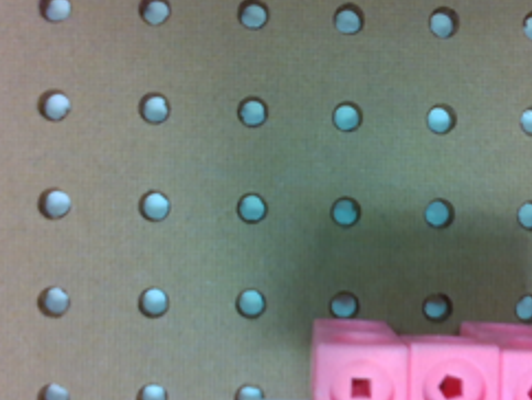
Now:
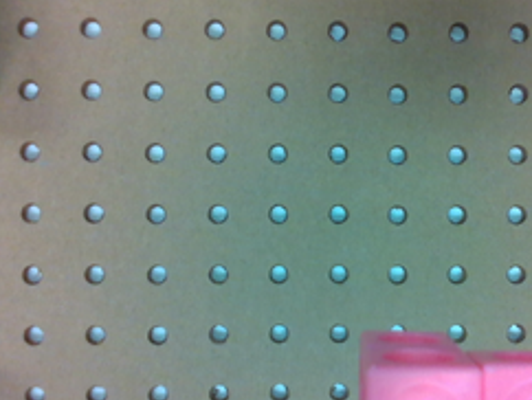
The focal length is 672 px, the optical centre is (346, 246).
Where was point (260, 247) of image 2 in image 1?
[124, 258]
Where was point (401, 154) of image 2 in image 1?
[353, 117]
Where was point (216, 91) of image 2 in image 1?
[57, 6]
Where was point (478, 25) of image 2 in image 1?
out of view
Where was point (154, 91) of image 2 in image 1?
out of view
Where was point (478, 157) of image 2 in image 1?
[473, 123]
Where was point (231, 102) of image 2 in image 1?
[79, 23]
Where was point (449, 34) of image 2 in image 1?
out of view
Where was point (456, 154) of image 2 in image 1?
[439, 119]
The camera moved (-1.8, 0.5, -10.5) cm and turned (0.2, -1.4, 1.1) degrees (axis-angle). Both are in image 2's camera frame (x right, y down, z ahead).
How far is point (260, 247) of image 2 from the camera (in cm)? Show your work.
Same point in image 1: (124, 258)
Lens distortion: small
Without the rotation = (124, 258) rotated by (-0.2, 1.4, -1.1) degrees = (142, 264)
Parallax in x = 142 - 260 = -118 px
Pixels from centre = 142 - 346 = -204 px
Depth = (focal length × move right - pixels from centre × move ahead) / parallax = (672 × (-1.8) - (-204) × (-10.5)) / (-118) = (-1209.6 - 2142) / (-118) = -3351.6 / (-118) = 28.4 cm
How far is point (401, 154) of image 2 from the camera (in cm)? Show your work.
Same point in image 1: (353, 117)
Lens distortion: small
Without the rotation = (353, 117) rotated by (-0.2, 1.4, -1.1) degrees = (367, 119)
Parallax in y = 119 - 154 = -35 px
Pixels from centre = 119 - 246 = -127 px
Depth = (focal length × move down - pixels from centre × move ahead) / parallax = (672 × 0.5 - (-127) × (-10.5)) / (-35) = (336 - 1333.5) / (-35) = -997.5 / (-35) = 28.5 cm
